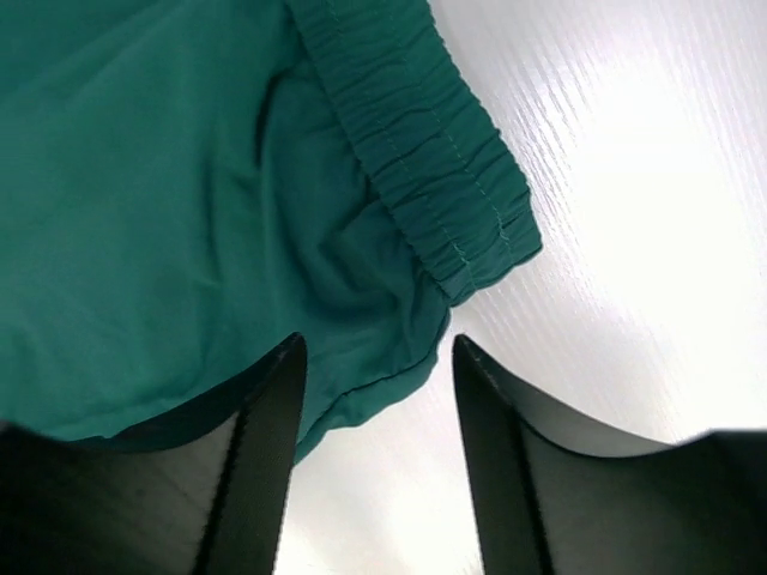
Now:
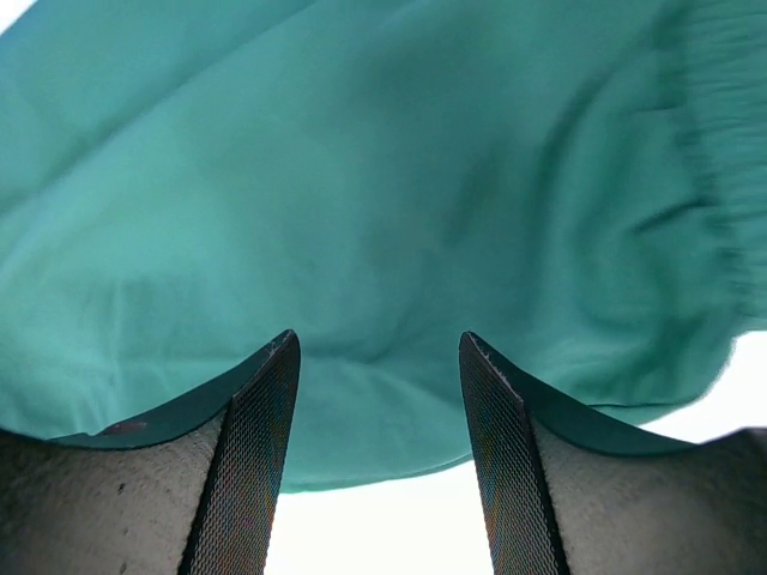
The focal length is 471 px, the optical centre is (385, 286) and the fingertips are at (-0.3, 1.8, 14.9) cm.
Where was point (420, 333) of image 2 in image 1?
[216, 359]
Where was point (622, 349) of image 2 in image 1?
[376, 329]
